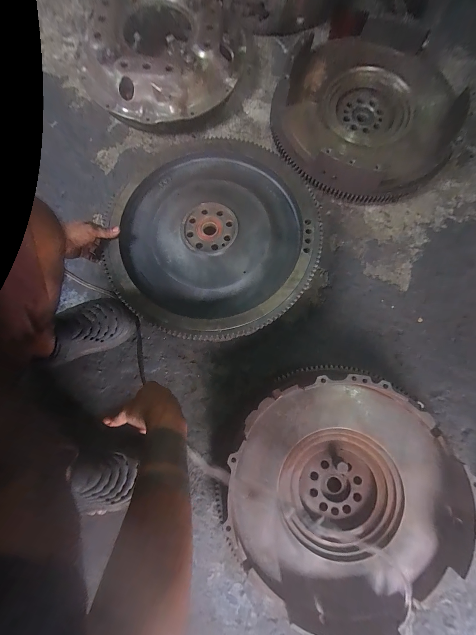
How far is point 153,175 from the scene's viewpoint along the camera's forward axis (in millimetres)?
633

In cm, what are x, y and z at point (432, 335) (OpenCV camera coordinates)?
(46.9, 4.8, 65.6)

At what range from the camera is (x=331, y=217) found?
71.4 cm

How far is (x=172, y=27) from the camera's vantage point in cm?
73.4

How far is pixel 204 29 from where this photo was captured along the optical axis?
2.267ft

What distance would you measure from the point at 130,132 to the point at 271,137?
0.392 meters

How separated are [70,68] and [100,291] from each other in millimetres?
681

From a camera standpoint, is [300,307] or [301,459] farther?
[300,307]

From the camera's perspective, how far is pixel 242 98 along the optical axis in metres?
0.766

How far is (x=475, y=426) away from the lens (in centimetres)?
61.0

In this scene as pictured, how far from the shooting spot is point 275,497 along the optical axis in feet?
1.703

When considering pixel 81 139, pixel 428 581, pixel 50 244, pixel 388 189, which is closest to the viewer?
pixel 50 244

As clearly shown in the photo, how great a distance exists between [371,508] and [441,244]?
649 mm

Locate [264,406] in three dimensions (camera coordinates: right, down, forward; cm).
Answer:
(5.3, 18.4, 52.7)

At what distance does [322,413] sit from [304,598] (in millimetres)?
341

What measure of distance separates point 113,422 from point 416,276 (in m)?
0.756

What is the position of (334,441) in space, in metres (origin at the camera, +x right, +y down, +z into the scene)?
(0.201, 0.265, 0.549)

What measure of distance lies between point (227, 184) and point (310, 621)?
884 millimetres

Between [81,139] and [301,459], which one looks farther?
[81,139]

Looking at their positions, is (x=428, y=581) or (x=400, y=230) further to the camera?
(x=400, y=230)

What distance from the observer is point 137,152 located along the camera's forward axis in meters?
0.716

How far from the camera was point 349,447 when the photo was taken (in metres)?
0.548

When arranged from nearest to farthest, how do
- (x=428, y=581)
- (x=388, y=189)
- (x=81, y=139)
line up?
(x=428, y=581) → (x=388, y=189) → (x=81, y=139)
